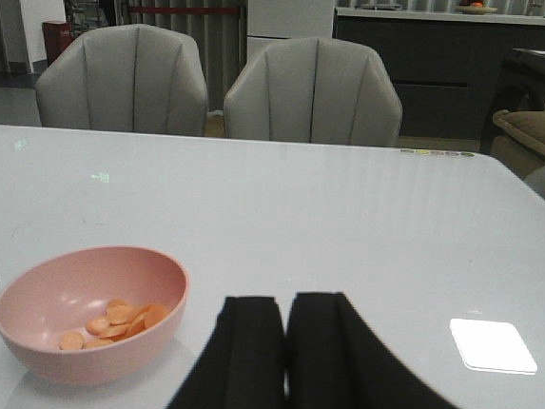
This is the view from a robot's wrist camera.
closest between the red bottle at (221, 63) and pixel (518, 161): Not in view
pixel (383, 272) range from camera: 49.8 centimeters
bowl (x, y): (48, 356)
